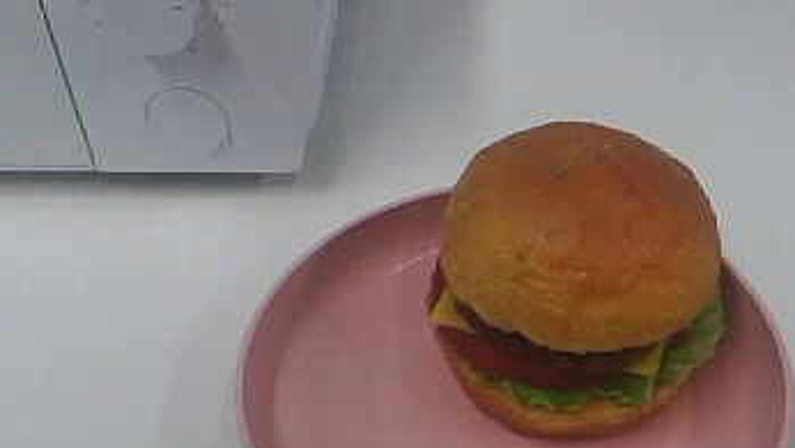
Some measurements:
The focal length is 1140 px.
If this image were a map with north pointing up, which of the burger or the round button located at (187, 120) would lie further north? The round button.
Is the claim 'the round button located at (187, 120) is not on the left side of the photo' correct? No.
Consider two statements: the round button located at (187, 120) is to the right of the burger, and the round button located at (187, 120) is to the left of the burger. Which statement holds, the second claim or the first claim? The second claim.
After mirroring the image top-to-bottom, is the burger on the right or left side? Right.
